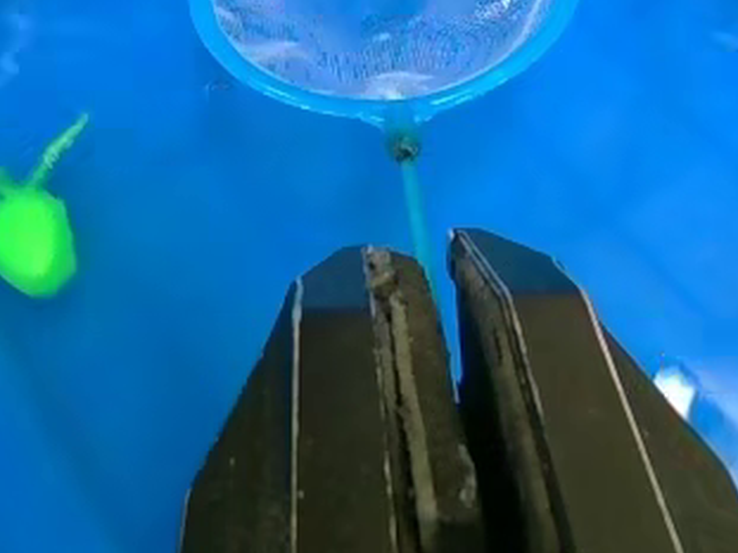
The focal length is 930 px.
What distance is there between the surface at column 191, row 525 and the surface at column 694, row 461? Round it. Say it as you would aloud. three centimetres
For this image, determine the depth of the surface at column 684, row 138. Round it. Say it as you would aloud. eighteen centimetres
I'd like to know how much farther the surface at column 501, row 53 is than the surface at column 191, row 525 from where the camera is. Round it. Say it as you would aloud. ten centimetres
